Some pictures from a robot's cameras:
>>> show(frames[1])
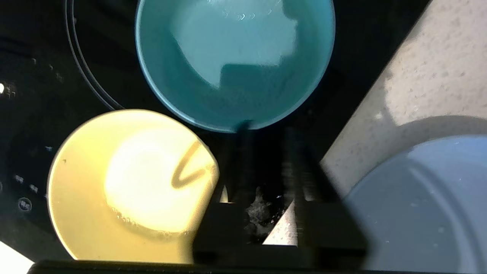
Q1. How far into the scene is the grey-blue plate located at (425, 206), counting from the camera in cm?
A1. 19.8

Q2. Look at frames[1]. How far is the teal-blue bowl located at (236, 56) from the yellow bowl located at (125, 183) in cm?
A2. 12.6

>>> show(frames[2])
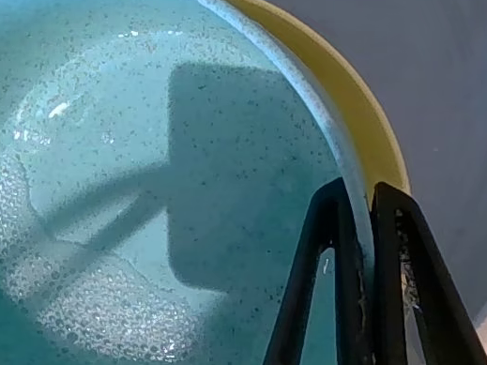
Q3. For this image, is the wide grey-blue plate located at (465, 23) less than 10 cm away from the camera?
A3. nope

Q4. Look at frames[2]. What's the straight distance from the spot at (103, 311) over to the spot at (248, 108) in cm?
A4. 6.7

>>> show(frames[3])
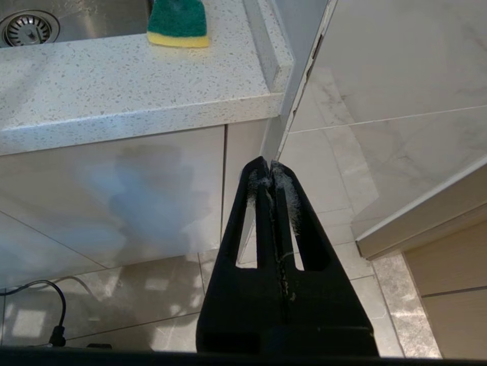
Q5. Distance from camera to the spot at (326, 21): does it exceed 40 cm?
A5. nope

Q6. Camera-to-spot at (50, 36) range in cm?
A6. 61.0

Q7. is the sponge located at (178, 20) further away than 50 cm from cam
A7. nope

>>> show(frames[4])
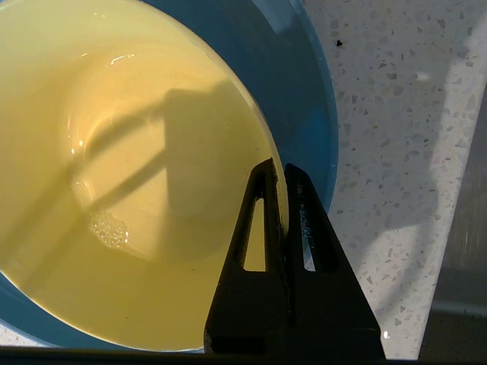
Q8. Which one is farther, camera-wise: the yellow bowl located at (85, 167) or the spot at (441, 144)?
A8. yellow bowl located at (85, 167)

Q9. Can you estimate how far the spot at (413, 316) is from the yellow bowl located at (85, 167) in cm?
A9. 19.0

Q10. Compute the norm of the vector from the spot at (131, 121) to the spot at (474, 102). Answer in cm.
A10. 16.0

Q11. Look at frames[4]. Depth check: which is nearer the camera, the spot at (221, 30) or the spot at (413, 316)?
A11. spot at (221, 30)

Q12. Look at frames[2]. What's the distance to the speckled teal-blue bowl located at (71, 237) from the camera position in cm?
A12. 16.6

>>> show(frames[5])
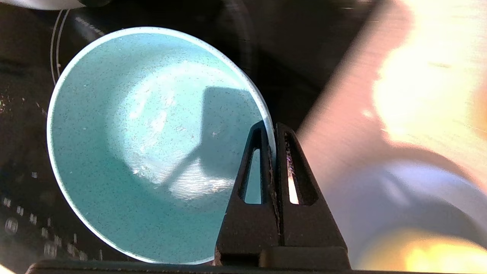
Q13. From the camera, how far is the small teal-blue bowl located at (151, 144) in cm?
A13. 16.8

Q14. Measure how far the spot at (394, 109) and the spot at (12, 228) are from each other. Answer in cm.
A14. 36.2

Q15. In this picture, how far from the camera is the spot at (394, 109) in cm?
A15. 21.3

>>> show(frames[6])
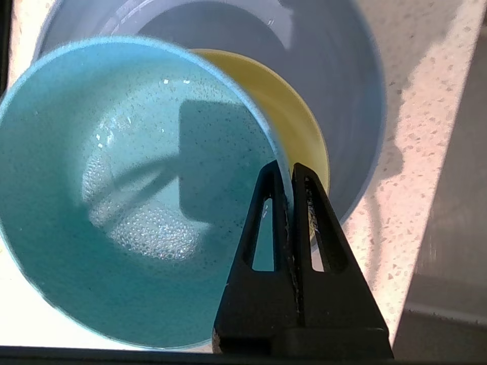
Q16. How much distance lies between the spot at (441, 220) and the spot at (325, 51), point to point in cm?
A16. 35.5

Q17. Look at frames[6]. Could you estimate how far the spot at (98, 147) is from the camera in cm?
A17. 16.0

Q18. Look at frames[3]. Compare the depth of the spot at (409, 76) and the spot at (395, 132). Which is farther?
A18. spot at (395, 132)

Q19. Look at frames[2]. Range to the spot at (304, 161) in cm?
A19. 15.0

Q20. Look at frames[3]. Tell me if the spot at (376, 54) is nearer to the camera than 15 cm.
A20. nope

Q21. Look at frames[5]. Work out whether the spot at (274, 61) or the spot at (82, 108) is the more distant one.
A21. spot at (274, 61)

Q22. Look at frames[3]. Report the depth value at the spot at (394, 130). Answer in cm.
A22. 38.6

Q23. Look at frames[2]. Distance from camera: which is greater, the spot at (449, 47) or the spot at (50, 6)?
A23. spot at (449, 47)

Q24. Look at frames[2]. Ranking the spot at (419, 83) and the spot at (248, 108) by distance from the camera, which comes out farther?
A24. spot at (419, 83)

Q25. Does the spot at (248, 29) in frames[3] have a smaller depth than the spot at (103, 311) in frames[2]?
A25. nope

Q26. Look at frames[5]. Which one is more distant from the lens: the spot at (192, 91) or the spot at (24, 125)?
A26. spot at (24, 125)

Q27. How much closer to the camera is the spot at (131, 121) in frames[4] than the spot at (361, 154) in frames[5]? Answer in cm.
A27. 4.9

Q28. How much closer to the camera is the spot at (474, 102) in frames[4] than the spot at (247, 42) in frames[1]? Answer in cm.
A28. 2.7

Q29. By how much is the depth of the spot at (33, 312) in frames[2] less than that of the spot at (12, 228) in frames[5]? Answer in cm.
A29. 6.3

